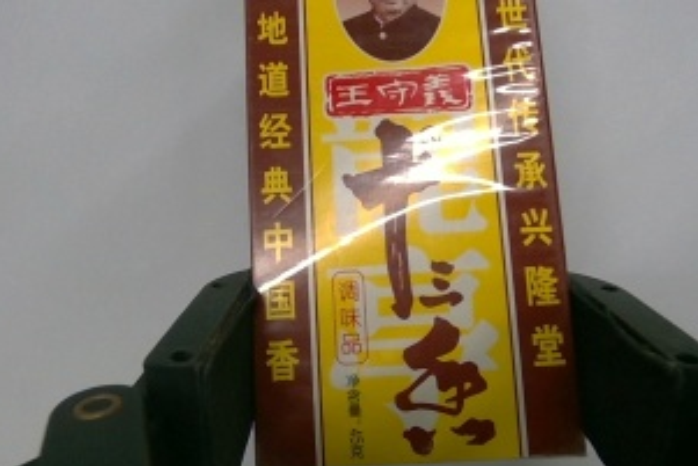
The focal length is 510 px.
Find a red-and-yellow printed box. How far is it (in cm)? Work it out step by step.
Pixel: (413, 341)
Endpoints: (254, 235), (560, 227)
Size in pixels = sqrt((560 - 254)^2 + (235 - 227)^2) = 306 px
Actual size ≈ 5.0 cm
Depth = focal length * actual size / size in pixels = 510 * 5.0 / 306 = 8.3 cm
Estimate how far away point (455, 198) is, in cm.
8.4
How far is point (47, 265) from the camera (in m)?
0.151
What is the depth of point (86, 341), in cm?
14.7
